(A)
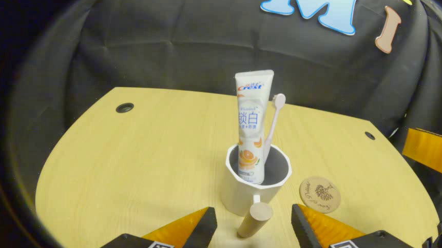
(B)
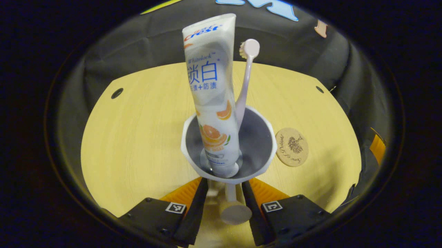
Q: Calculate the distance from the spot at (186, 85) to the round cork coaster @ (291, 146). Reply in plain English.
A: approx 12.5 inches
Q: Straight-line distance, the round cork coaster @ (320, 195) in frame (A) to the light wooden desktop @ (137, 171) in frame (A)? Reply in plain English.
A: roughly 13.9 inches
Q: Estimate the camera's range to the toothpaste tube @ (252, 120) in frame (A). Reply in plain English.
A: 6.2 inches.
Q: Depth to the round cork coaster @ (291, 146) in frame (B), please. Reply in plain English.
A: I'd say 8.1 inches.
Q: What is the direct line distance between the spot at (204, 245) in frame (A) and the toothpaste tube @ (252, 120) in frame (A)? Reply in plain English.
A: Around 5.3 inches.
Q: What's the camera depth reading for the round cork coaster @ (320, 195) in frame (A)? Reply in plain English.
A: That's 9.7 inches.
